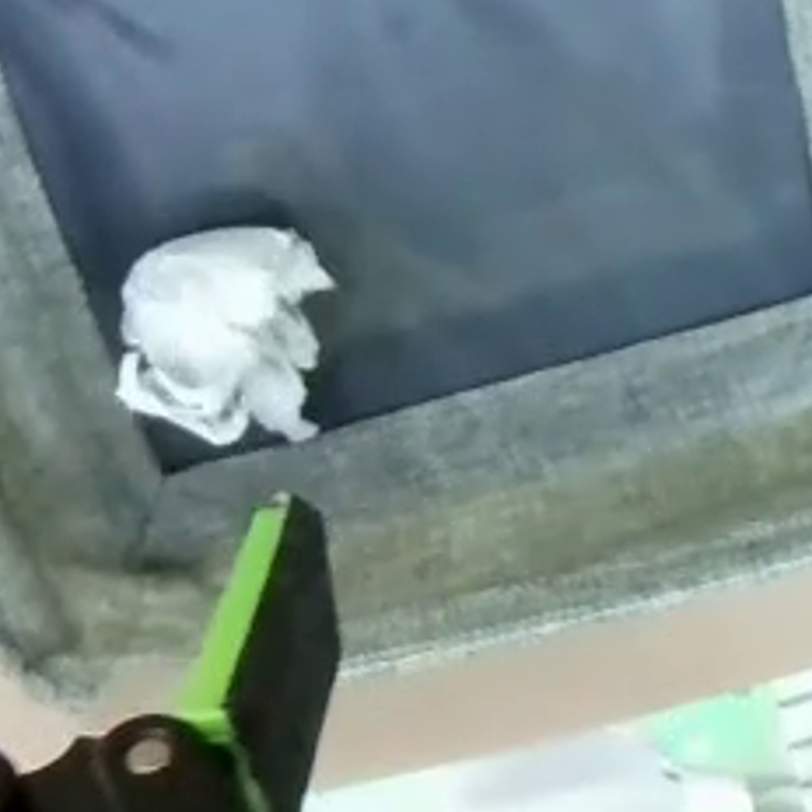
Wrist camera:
Q: Which side of the frame should the arm head for if it wants to avoid the crumpled white paper ball: right or left?
A: Right
Q: Splitting the image down the middle and listing items per half, on which half's list, left or right, does the crumpled white paper ball not appear?
A: Right
